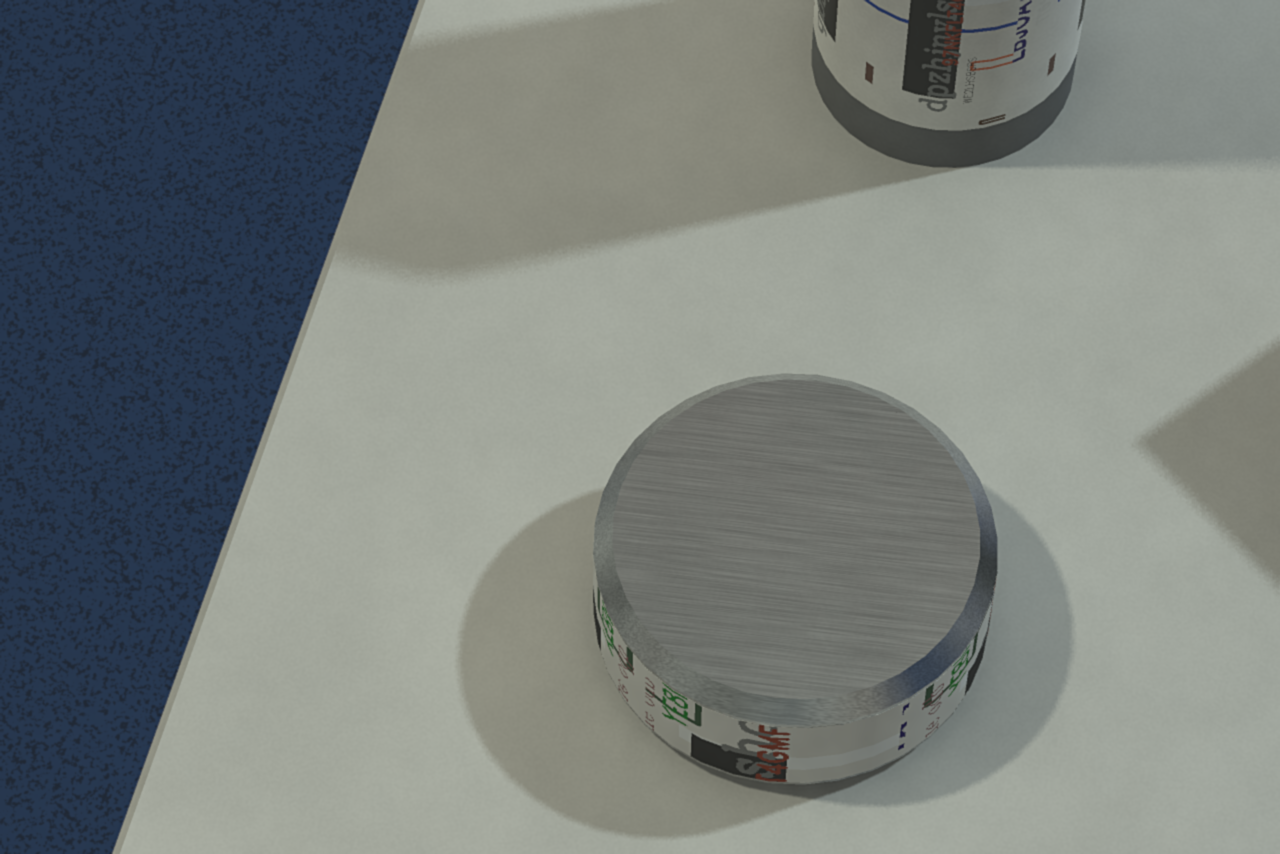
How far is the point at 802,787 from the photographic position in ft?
2.956

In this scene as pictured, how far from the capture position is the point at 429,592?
3.035 feet

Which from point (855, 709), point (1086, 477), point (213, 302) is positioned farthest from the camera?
point (213, 302)

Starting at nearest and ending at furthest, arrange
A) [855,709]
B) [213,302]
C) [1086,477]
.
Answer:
1. [855,709]
2. [1086,477]
3. [213,302]

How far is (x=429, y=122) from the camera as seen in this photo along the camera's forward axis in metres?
0.989

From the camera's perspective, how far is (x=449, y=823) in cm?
89.6

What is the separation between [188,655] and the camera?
91.8 cm

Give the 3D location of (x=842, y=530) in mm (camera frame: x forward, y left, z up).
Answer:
(893, -42, -22)

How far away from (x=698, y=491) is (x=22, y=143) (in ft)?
3.863

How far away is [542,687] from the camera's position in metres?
0.913

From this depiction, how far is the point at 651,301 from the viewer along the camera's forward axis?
964mm

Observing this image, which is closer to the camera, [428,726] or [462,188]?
[428,726]

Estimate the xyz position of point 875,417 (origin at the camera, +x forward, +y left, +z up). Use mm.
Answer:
(907, -50, 2)

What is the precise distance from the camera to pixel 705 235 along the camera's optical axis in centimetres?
97.3

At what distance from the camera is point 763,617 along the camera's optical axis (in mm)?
882

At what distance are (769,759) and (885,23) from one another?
0.170 meters

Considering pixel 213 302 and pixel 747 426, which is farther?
pixel 213 302

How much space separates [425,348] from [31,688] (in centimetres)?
95.2

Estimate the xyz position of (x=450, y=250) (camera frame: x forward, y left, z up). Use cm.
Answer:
(97.1, 4.3, 4.0)

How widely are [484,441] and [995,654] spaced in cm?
12.3

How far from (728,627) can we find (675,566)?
1.8 cm

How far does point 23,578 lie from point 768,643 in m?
1.068
